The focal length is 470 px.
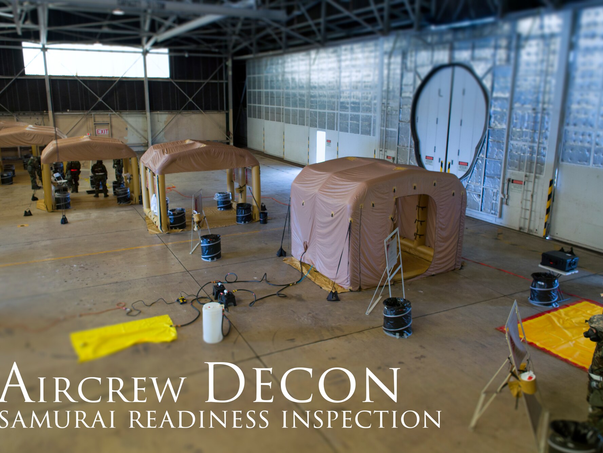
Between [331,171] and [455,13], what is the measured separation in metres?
7.99

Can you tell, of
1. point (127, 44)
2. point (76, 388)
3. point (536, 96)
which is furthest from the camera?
point (127, 44)

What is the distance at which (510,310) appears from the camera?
32.1ft

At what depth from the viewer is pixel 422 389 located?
7084 mm

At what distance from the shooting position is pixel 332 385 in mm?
7169

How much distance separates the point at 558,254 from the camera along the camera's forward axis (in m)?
10.6

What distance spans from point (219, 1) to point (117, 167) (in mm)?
8448

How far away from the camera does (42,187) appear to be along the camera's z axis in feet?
62.6

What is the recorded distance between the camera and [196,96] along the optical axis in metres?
33.5

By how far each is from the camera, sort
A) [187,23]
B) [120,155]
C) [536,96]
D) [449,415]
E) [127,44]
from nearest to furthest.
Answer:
[449,415] < [536,96] < [120,155] < [187,23] < [127,44]

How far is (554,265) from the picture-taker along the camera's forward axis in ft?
34.1

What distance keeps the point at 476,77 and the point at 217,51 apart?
2232 centimetres

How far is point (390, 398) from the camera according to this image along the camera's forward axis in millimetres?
6877

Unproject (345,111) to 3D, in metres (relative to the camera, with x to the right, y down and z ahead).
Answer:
(2.17, -5.62, 23.11)

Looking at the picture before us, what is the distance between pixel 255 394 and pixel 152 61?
29.7 meters

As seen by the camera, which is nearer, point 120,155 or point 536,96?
point 536,96

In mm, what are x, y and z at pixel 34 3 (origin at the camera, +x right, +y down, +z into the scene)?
(-9751, -8123, 16960)

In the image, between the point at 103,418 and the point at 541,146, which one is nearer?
the point at 103,418

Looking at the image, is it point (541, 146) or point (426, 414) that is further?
point (541, 146)

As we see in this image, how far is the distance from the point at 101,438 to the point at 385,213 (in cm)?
738

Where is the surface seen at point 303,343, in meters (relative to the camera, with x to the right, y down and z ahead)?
(0.04, 2.06, 8.32)

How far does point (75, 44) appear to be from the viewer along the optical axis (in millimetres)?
28939

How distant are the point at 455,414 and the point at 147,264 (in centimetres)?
828
